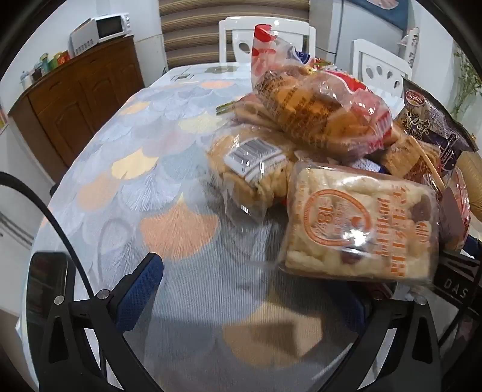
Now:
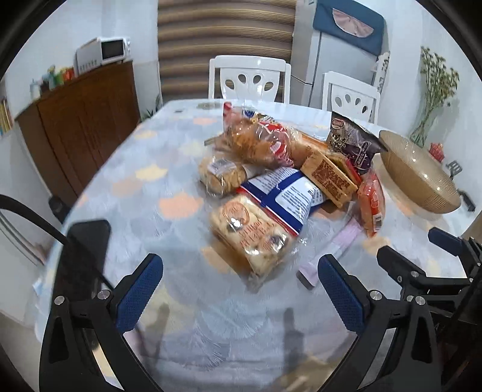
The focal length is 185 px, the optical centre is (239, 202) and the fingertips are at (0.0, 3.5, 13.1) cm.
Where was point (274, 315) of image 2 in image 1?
out of view
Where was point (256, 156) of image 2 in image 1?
[328, 134]
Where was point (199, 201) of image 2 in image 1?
[211, 222]
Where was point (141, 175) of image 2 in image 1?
[119, 170]
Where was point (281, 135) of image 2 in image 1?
[374, 99]
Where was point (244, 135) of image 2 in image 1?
[301, 92]
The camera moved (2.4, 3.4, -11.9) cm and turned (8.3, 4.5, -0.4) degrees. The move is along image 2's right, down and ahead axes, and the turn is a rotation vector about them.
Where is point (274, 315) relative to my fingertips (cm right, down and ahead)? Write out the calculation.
Match in image 1: out of view, so can't triangulate
Depth by eye ~ 15.0 cm
Right of the camera ~ 3.4 cm
Down from the camera ~ 10.7 cm
Offset = (right, down, depth) - fingertips = (3.4, 10.7, 15.0) - (0.0, 3.5, 13.1) = (3.4, 7.2, 1.9) cm
Would closing now pinch that exact spot? no
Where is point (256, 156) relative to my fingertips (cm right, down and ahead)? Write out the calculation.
Match in image 1: (328, 134)
Lens distortion: too large to triangulate
Depth by eye ~ 22.2 cm
Right of the camera ~ 2.1 cm
Down from the camera ~ -5.7 cm
Offset = (right, down, depth) - fingertips = (2.1, -5.7, 22.2) - (0.0, 3.5, 13.1) = (2.1, -9.2, 9.1) cm
Would closing now pinch that exact spot? no
